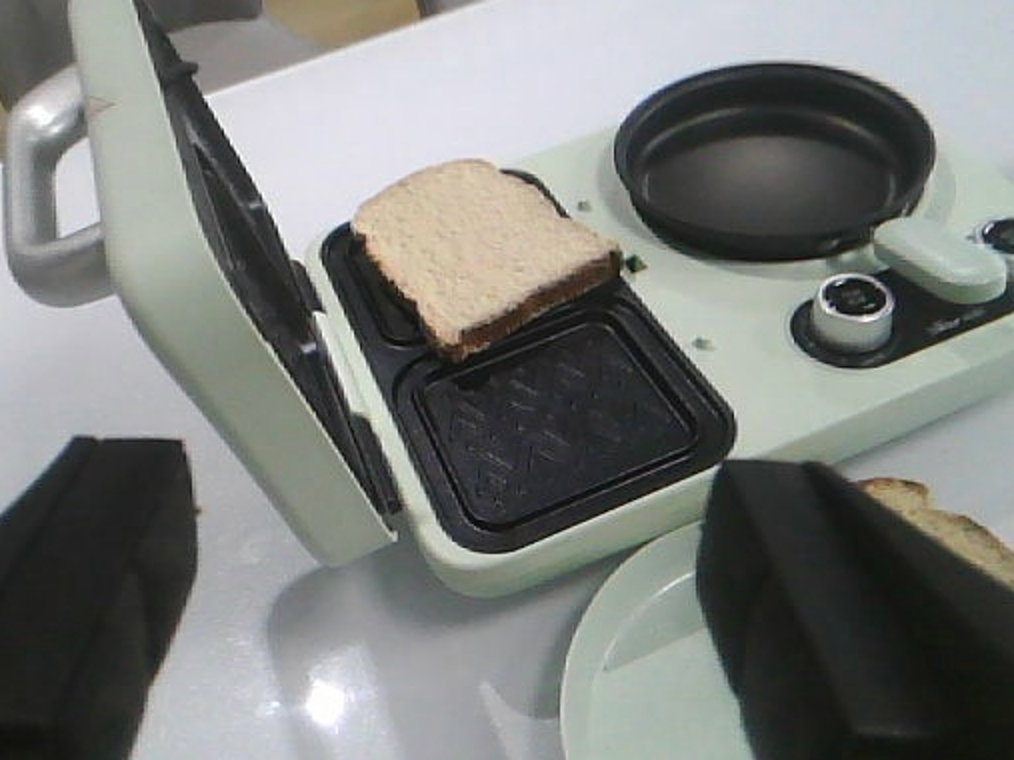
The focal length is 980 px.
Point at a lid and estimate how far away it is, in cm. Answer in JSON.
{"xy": [213, 293], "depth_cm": 27.7}
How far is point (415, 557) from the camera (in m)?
0.469
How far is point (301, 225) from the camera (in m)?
0.685
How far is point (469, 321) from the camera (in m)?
0.474
